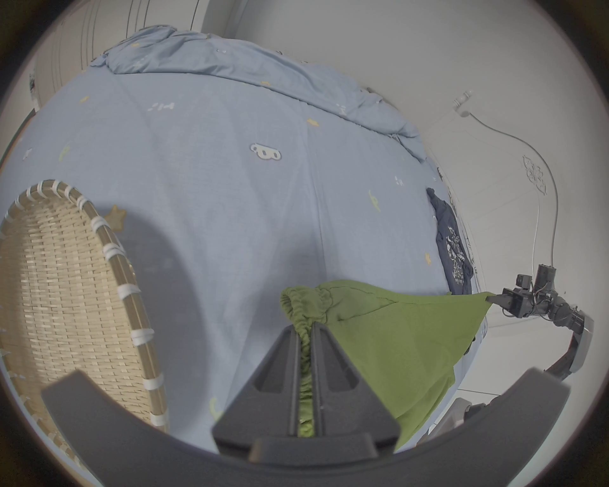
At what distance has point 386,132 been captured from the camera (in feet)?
1.817

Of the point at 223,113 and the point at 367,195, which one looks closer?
the point at 223,113

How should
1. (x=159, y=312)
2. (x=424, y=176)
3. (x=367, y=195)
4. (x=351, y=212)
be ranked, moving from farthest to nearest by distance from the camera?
1. (x=424, y=176)
2. (x=367, y=195)
3. (x=351, y=212)
4. (x=159, y=312)

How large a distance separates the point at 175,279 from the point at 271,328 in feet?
0.361

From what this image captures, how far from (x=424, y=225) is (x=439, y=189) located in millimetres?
513

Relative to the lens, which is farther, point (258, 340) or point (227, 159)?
point (227, 159)

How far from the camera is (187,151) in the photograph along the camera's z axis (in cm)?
18.0

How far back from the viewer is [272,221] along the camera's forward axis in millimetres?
204

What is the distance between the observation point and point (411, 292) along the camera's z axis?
0.946 ft

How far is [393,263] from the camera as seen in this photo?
28.9cm

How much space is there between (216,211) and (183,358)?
0.158 metres

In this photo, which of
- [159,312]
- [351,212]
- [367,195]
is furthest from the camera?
[367,195]

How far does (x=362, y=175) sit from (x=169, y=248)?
37.2 cm

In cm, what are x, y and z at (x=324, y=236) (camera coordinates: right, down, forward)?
(2.8, -1.1, 23.3)

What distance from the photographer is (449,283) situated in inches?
15.52

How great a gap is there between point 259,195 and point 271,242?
0.219ft

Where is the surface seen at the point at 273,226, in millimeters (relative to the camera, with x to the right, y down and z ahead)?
(-38, -21, 202)

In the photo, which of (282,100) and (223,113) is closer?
(223,113)

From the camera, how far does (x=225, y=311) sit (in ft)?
0.480

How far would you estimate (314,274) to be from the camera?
0.205 metres

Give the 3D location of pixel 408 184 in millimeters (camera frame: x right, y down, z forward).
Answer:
(346, -196, 473)

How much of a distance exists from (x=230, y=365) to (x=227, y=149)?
0.274 meters

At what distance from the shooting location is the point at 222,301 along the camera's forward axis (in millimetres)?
148
